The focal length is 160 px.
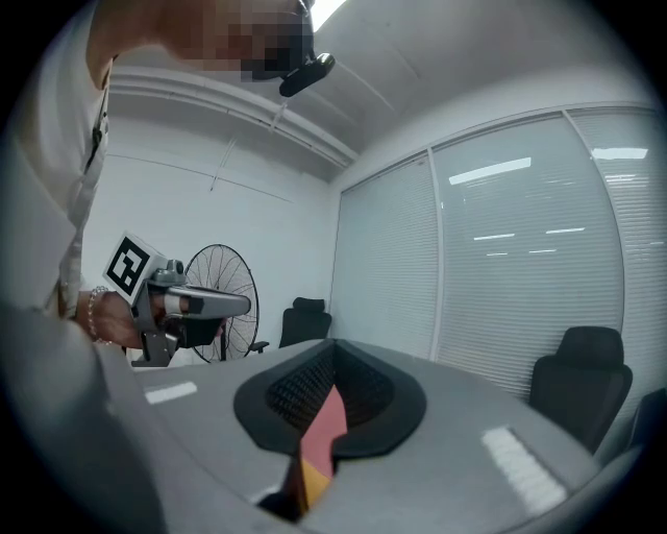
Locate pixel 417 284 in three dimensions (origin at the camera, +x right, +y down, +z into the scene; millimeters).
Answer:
(553, 128, 998)

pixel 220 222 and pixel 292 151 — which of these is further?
pixel 292 151

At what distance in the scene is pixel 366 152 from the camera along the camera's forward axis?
156.3 centimetres

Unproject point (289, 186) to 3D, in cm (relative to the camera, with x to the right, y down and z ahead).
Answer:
(-56.2, -95.3, 174.3)

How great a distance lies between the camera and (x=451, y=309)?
2.619ft

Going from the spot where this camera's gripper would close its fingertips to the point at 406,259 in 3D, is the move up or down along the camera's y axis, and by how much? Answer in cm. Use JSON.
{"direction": "up", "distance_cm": 9.8}

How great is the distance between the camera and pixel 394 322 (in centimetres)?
108.6

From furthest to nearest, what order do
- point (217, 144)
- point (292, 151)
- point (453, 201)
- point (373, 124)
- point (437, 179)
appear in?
point (292, 151) > point (373, 124) > point (217, 144) > point (437, 179) > point (453, 201)

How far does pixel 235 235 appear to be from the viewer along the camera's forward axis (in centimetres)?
141.2

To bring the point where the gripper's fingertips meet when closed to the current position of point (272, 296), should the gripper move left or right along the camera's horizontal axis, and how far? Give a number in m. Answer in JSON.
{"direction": "left", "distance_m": 0.672}

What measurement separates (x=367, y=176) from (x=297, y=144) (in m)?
1.18

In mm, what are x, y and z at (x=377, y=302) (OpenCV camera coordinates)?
(337, 304, 1230)

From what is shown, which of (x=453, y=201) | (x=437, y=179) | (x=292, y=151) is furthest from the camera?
(x=292, y=151)

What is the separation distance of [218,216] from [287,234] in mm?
745

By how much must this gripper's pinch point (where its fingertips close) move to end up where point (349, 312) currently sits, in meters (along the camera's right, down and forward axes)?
(0.138, 0.395, 1.356)

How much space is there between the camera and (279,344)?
153.8 cm

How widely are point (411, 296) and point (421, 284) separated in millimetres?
114

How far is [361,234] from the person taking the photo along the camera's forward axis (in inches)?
58.56

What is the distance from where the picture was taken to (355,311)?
1400 mm

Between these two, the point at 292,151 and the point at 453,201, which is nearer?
the point at 453,201

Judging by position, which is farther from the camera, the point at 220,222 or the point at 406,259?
the point at 220,222

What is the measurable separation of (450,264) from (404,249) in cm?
34.9

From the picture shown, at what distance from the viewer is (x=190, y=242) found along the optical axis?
116.3 cm

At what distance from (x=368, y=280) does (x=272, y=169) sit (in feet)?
5.42

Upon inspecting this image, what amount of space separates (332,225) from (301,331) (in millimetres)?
1240

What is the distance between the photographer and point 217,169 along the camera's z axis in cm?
127.8

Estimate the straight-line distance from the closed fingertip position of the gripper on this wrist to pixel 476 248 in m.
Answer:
1.03
